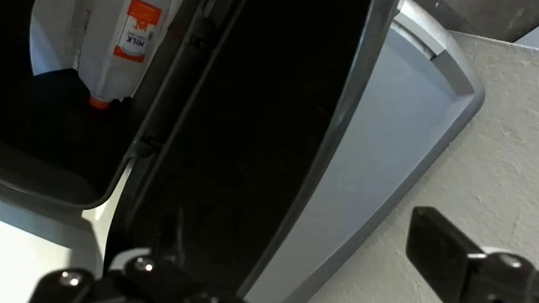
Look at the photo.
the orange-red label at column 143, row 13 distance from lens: 28.5 in
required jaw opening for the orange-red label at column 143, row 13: 2.3 in
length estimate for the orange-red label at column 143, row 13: 3.9 in
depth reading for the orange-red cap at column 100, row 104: 31.7 in
